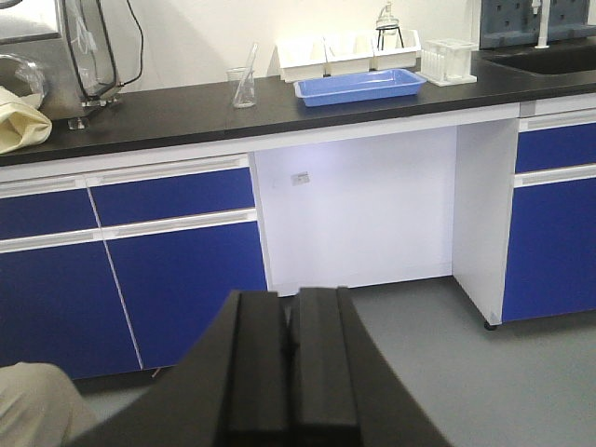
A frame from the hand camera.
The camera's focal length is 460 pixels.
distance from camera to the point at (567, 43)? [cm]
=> Estimated at 161.9 cm.
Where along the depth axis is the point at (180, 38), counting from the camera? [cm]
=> The depth is 167.2 cm.
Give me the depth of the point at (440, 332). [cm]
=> Roughly 146.7 cm.
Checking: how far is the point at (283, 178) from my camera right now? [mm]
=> Depth: 1511 mm.
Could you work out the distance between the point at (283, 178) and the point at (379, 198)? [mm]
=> About 338 mm, straight-line.
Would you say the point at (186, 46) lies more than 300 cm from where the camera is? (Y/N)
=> N
